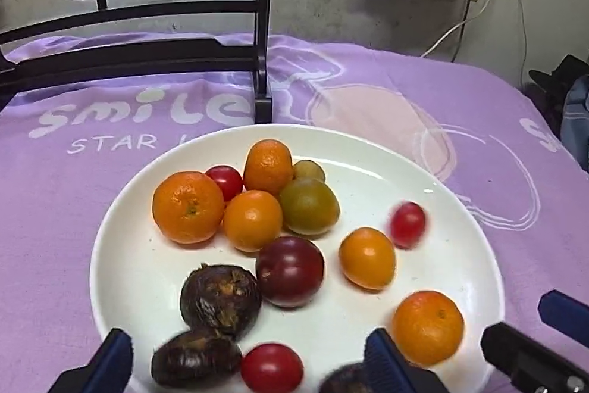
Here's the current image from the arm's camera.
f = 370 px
* **distance camera to the orange at <188, 205> (centimeters):** 21
* **the orange at <188, 205> real width (centimeters):** 4
* **the red tomato at <270, 368> distance from viewpoint (centimeters):** 16
